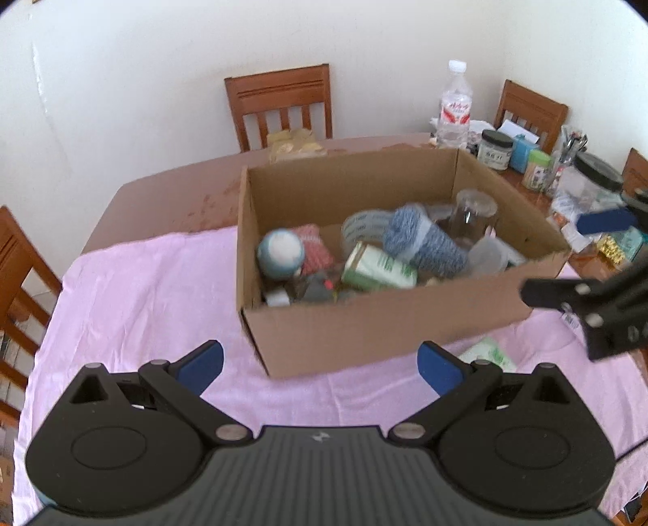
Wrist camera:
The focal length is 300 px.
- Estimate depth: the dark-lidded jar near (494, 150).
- Approx. 491 mm.
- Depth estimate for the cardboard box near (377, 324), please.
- Approx. 205 mm.
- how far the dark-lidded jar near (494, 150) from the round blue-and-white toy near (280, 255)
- Approx. 496 mm.
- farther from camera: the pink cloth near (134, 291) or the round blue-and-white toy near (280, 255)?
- The pink cloth.
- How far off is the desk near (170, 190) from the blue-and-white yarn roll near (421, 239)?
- Approx. 491 mm.
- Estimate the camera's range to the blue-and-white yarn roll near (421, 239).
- Approx. 250 mm.
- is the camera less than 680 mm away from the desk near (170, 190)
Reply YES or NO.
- YES.
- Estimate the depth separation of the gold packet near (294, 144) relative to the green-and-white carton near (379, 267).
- Approx. 227 mm.
